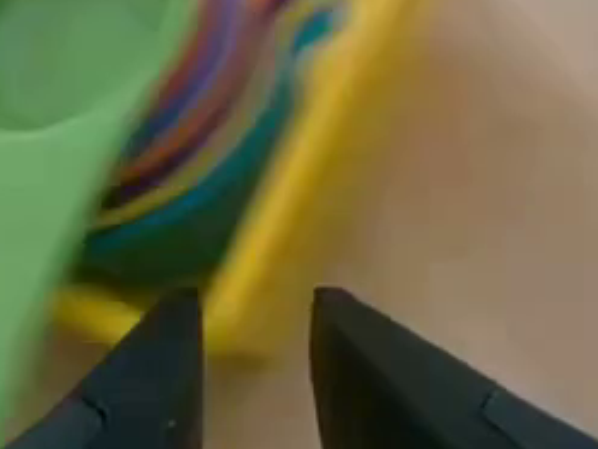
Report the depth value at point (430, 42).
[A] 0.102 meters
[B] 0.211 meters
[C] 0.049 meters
[B] 0.211 meters
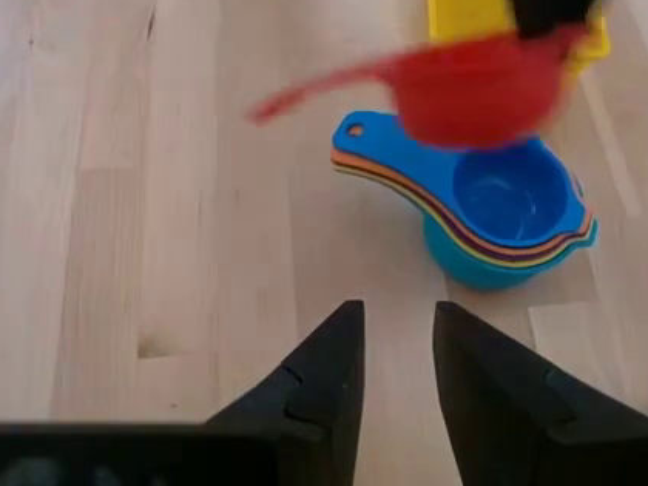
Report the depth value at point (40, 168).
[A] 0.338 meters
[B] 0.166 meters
[A] 0.338 meters
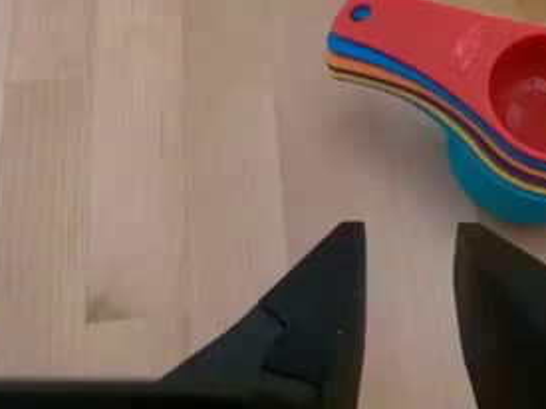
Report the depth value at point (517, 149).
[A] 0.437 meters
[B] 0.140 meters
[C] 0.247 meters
[C] 0.247 meters
